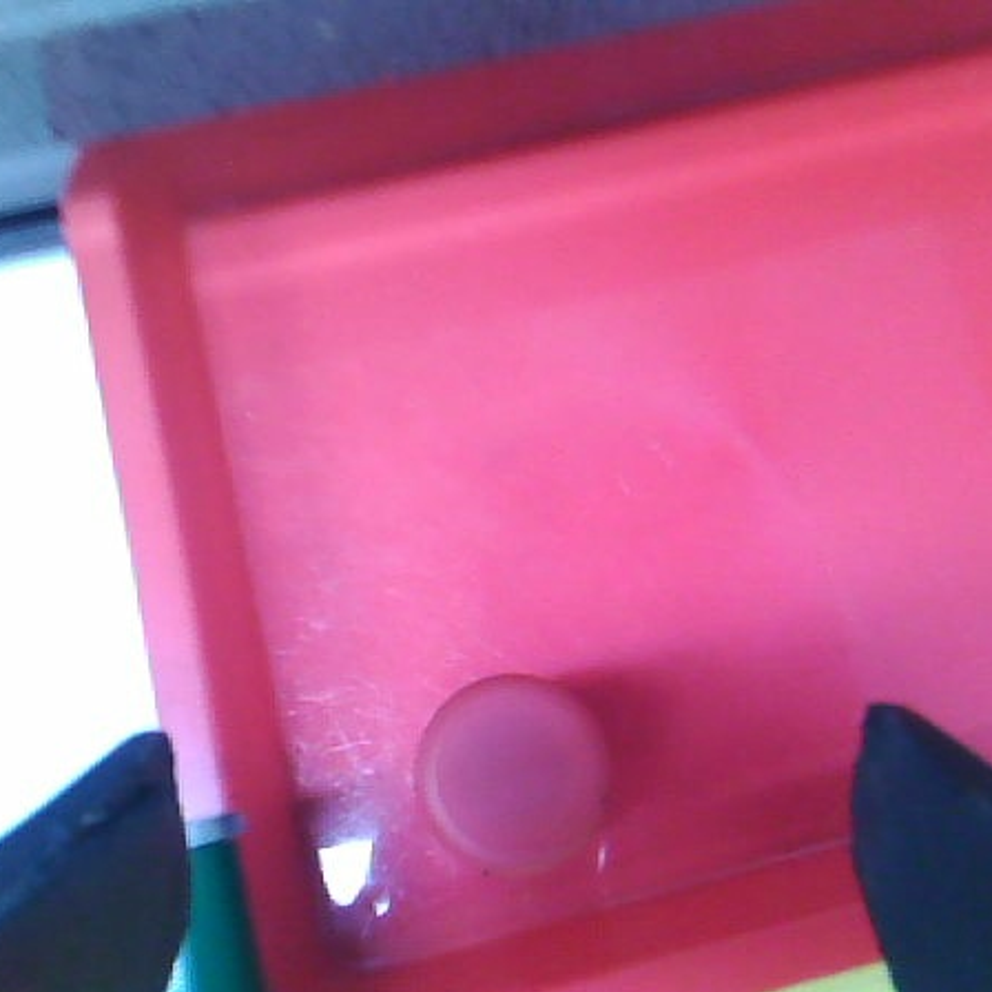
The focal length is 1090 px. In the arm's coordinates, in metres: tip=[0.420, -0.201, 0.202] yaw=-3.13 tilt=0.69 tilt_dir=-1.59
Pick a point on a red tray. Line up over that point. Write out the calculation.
Red tray: at (760, 415)
Going straight down, the gripper lands at: (522, 841)
Offset right in the picture: about 0.071 m
Offset up in the picture: about 0.119 m
Picture right, in the arm's axes = (cos(yaw), sin(yaw)) = (cos(-3.13), sin(-3.13)) = (-1.000, -0.012)
Picture up, in the arm's axes = (-sin(yaw), cos(yaw)) = (0.012, -1.000)
Move = offset right * picture right + offset up * picture up = 0.071 * (-1.000, -0.012) + 0.119 * (0.012, -1.000) = (-0.070, -0.120) m
Goal = tip + move = (0.420, -0.201) + (-0.070, -0.120) = (0.350, -0.321) m
Length of the move = sqrt((-0.070)^2 + (-0.120)^2) = 0.139 m
Already lined up (within 0.02 m)? 0.139 >= 0.02, so no
